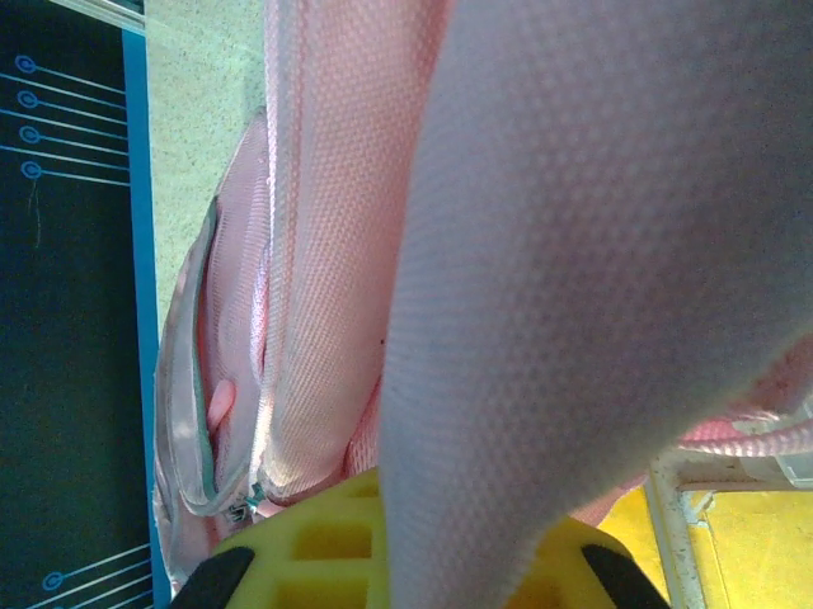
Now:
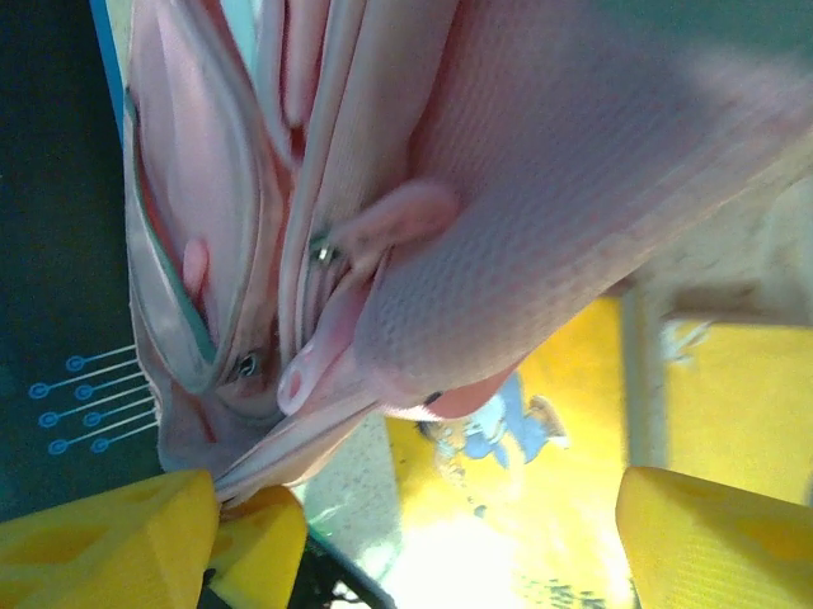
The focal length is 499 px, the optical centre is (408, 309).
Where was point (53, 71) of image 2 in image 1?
[91, 287]
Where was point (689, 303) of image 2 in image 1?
[693, 477]
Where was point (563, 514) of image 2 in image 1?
out of view
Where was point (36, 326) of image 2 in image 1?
[17, 534]
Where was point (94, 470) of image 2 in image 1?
out of view
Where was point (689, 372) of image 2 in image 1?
[706, 534]
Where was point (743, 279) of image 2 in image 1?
[728, 457]
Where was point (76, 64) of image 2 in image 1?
[111, 280]
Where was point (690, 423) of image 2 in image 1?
[718, 580]
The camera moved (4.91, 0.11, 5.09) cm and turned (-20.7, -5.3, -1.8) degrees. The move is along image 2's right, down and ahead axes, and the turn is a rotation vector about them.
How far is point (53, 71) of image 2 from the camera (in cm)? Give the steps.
Same point in image 1: (91, 287)
Lens distortion: small
Corrected for the turn = (91, 287) rotated by (20.7, 5.3, 1.8) degrees = (132, 91)
Parallax in x = 132 - 53 = 79 px
Pixels from centre = 132 - 408 = -276 px
Depth = (focal length × move right - pixels from centre × move ahead) / parallax = (499 × 4.91 - (-276) × 5.09) / 79 = (2450.09 - (-1404.84)) / 79 = 3854.93 / 79 = 48.8 cm
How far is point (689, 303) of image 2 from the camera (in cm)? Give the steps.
Same point in image 1: (693, 477)
Lens distortion: small
Corrected for the turn = (693, 477) rotated by (20.7, 5.3, 1.8) degrees = (736, 304)
Parallax in x = 736 - 689 = 47 px
Pixels from centre = 736 - 408 = 328 px
Depth = (focal length × move right - pixels from centre × move ahead) / parallax = (499 × 4.91 - 328 × 5.09) / 47 = (2450.09 - 1669.52) / 47 = 780.57 / 47 = 16.6 cm
